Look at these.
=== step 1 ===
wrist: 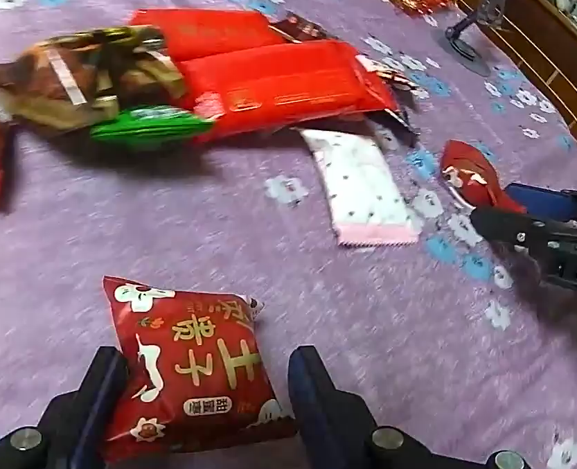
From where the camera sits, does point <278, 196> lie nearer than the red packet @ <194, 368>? no
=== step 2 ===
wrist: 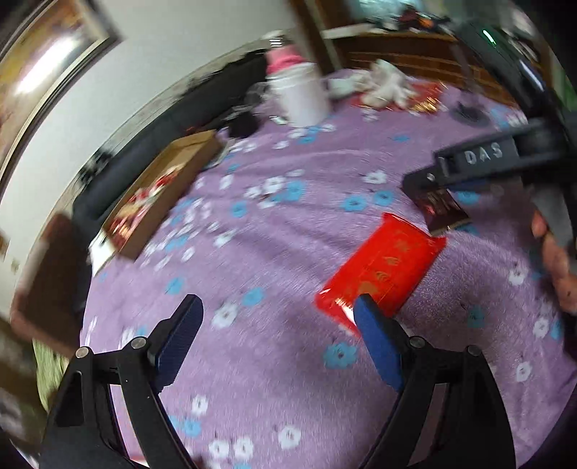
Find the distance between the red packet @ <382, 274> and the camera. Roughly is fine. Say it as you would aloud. six inches
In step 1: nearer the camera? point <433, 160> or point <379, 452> point <379, 452>
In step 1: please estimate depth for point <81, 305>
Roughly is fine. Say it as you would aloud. five inches
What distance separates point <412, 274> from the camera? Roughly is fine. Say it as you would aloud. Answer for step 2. six inches
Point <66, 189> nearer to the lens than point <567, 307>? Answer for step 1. yes
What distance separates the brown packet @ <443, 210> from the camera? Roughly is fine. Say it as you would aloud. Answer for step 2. six inches
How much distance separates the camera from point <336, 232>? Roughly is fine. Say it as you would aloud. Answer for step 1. eight inches
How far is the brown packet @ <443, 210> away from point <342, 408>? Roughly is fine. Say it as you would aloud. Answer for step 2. seven inches
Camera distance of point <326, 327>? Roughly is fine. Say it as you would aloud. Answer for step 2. six inches
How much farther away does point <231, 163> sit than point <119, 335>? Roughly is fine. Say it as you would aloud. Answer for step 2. six inches
